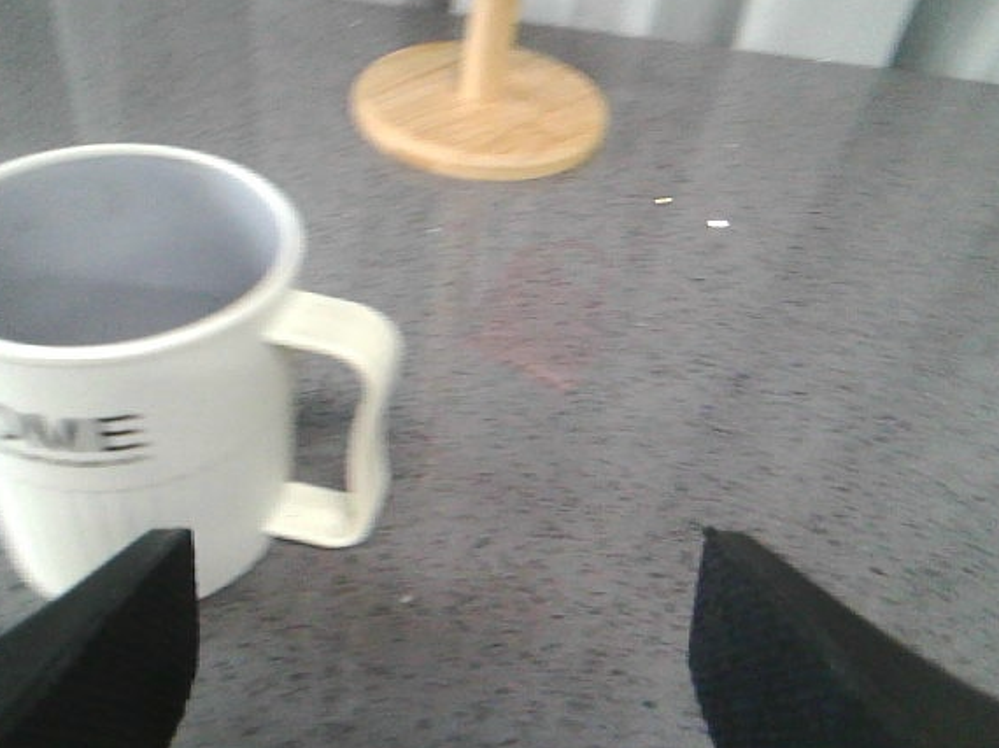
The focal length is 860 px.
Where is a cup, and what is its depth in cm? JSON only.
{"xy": [118, 361], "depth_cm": 16.5}
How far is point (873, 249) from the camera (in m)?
0.396
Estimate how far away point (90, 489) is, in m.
0.191
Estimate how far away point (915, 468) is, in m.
0.298
